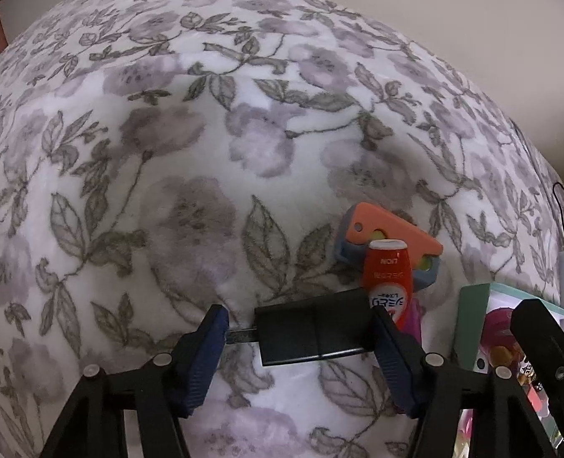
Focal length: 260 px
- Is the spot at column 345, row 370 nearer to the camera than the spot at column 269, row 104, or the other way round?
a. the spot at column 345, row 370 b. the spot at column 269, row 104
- a
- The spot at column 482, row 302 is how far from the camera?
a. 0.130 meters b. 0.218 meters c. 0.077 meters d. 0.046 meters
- a
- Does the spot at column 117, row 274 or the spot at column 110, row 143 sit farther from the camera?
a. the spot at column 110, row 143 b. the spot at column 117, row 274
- a
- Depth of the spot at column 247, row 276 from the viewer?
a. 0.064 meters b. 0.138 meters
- b
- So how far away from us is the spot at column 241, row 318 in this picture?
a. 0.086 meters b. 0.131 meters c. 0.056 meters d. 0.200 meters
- b
